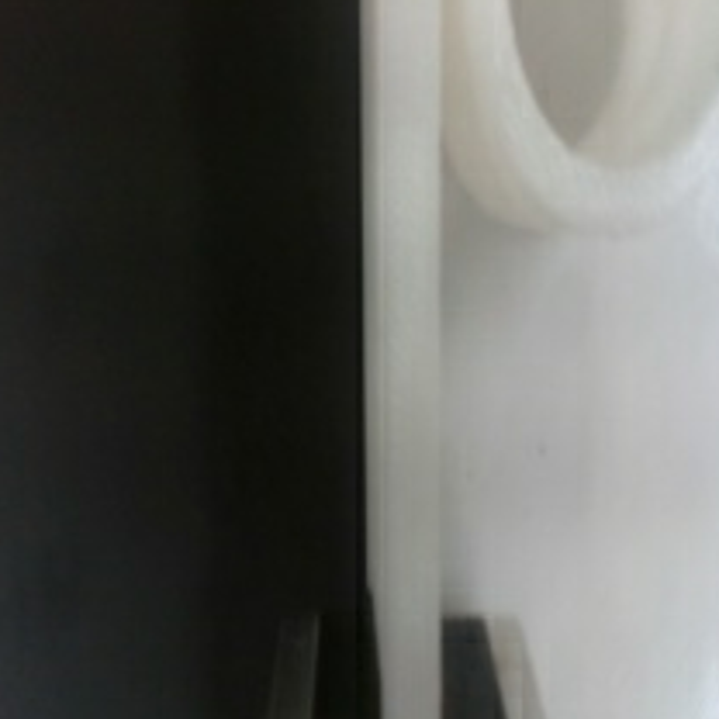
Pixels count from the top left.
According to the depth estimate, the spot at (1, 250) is 9 cm from the camera.
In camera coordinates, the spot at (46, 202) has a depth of 9 cm.
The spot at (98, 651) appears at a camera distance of 10 cm.
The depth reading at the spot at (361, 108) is 10 cm.
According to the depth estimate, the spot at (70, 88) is 9 cm from the camera.
